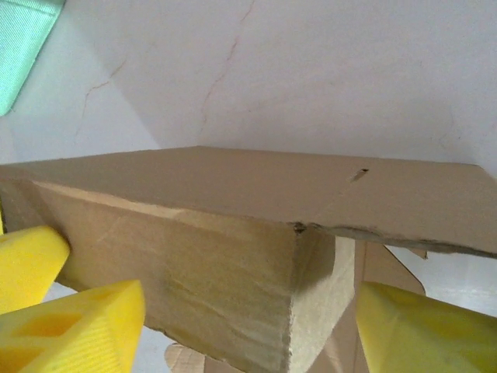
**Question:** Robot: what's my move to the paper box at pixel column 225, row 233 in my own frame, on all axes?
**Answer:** Left by 0.7 centimetres / up by 2.6 centimetres / back by 0.4 centimetres.

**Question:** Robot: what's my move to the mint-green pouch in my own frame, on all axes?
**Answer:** Left by 22.5 centimetres / up by 8.5 centimetres / forward by 27.6 centimetres.

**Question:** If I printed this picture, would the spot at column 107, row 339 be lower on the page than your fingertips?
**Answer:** Yes.

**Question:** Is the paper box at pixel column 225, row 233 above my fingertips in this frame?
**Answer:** Yes.

